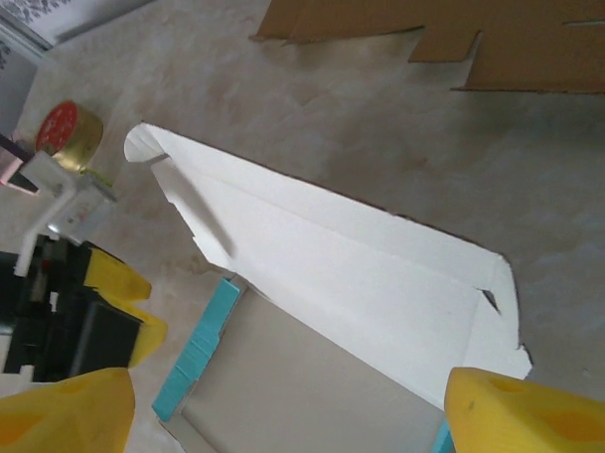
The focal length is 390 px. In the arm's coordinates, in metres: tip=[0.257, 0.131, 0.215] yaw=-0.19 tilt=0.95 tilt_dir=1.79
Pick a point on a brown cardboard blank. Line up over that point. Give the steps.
Brown cardboard blank: at (535, 47)
Spot straight below the gripper: (429, 392)
Gap right in the image ≈ 0.110 m
Gap up in the image ≈ 0.245 m
Image right, in the arm's axes = (cos(yaw), sin(yaw)) = (cos(-0.19), sin(-0.19)) = (0.982, -0.189)
Image up, in the arm's axes = (-sin(yaw), cos(yaw)) = (0.189, 0.982)
Move = gap right · image right + gap up · image up = 0.110 · (0.982, -0.189) + 0.245 · (0.189, 0.982) = (0.154, 0.220) m
Goal = tip + move = (0.257, 0.131) + (0.154, 0.220) = (0.411, 0.351) m
Length of the move = √(0.154² + 0.220²) = 0.269 m
Already lined up (within 0.02 m)? 0.269 ≥ 0.02, so no
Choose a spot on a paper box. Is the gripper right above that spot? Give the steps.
Paper box: at (368, 302)
Spot straight below the gripper: (429, 392)
Gap right in the image ≈ -0.013 m
Gap up in the image ≈ 0.043 m
Image right, in the arm's axes = (cos(yaw), sin(yaw)) = (cos(-0.19), sin(-0.19)) = (0.982, -0.189)
Image up, in the arm's axes = (-sin(yaw), cos(yaw)) = (0.189, 0.982)
Move = gap right · image right + gap up · image up = -0.013 · (0.982, -0.189) + 0.043 · (0.189, 0.982) = (-0.005, 0.045) m
Goal = tip + move = (0.257, 0.131) + (-0.005, 0.045) = (0.252, 0.176) m
Length of the move = √((-0.005)² + 0.045²) = 0.045 m
Lined up (within 0.02 m)? 0.045 ≥ 0.02, so no
